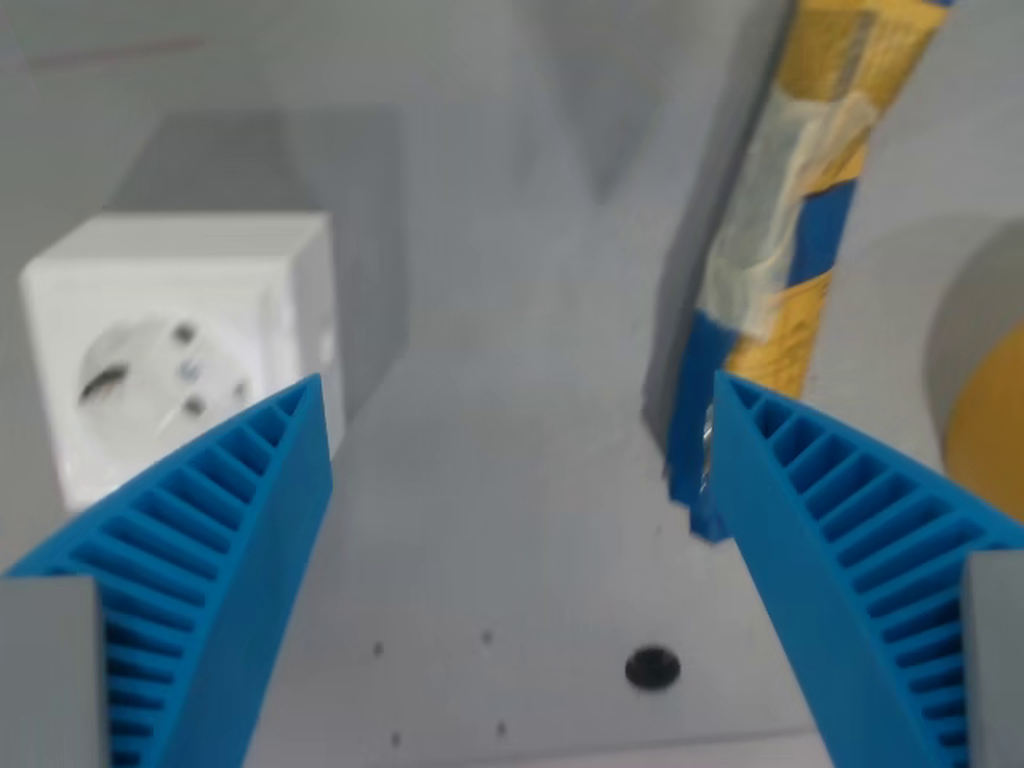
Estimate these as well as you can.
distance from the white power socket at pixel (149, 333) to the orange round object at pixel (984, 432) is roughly 0.227 m
